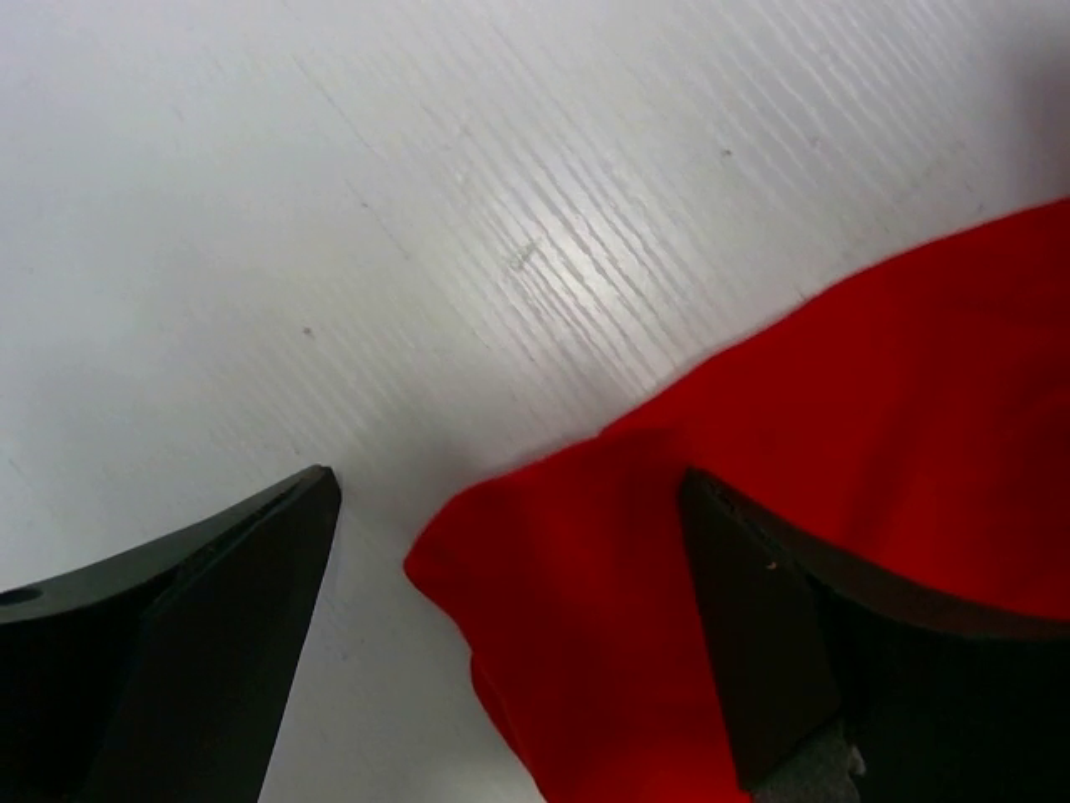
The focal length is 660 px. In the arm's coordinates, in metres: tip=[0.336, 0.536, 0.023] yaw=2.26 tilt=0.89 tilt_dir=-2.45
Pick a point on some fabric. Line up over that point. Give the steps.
Fabric: pixel (893, 417)
Going straight down, the gripper lands at: (507, 484)
Gap right in the picture ≈ 0.086 m
Gap up in the picture ≈ 0.016 m
Picture right, in the arm's axes = (cos(yaw), sin(yaw)) = (cos(2.26), sin(2.26)) = (-0.636, 0.772)
Picture up, in the arm's axes = (-sin(yaw), cos(yaw)) = (-0.772, -0.636)
Move = gap right * picture right + gap up * picture up = 0.086 * (-0.636, 0.772) + 0.016 * (-0.772, -0.636) = (-0.067, 0.056) m
Target = tip + move = (0.336, 0.536) + (-0.067, 0.056) = (0.269, 0.592) m
Distance to move = sqrt((-0.067)^2 + 0.056^2) = 0.087 m
Lined up before moving (within 0.02 m)? 0.087 >= 0.02, so no
